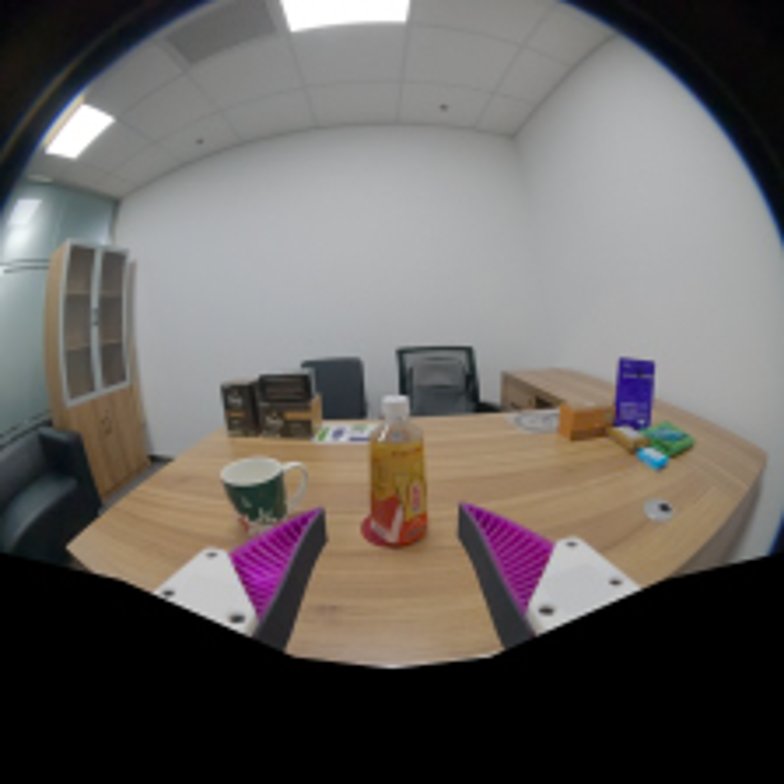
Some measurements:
Width-wise, the bottle comes in at 2.2 in.
Of the bottle and the table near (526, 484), the one nearer the lens is the bottle.
Seen from the camera, the green cup lies at a depth of 13.0 in.
